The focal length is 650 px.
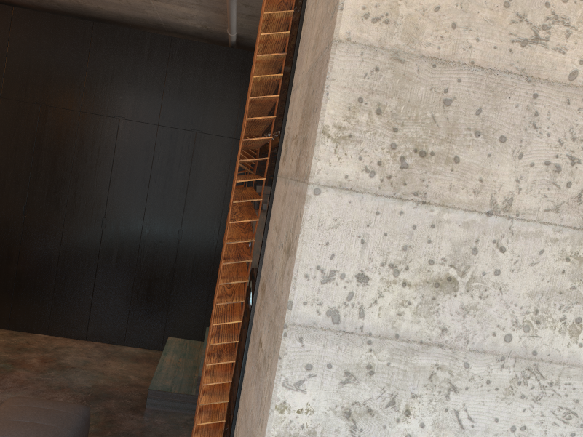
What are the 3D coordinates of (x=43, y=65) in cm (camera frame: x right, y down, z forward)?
(-231, -143, 603)

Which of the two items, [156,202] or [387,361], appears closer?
[387,361]

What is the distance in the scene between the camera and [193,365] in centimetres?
559

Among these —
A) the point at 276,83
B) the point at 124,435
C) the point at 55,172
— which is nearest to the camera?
the point at 276,83

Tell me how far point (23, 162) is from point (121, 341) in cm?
194

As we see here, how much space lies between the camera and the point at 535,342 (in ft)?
3.09

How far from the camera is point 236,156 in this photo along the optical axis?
6.25 metres

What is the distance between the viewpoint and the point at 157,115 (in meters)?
6.16

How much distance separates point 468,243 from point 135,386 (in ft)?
15.8

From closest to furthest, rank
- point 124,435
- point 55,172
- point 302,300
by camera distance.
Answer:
point 302,300, point 124,435, point 55,172

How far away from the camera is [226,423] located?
206cm

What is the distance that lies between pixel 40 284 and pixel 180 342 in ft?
4.73

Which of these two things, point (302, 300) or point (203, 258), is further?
point (203, 258)

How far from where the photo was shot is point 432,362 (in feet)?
3.06

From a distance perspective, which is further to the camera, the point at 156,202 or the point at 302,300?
the point at 156,202

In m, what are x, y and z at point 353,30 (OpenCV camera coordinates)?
(0.08, -0.26, 0.88)

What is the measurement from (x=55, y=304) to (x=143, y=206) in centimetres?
126

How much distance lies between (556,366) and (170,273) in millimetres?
5572

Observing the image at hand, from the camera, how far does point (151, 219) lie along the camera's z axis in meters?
6.23

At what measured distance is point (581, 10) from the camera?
909 millimetres

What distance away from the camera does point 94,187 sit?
6.16 meters

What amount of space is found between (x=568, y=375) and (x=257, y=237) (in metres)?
1.22

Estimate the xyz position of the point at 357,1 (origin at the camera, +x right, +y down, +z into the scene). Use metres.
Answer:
(0.09, -0.30, 0.88)
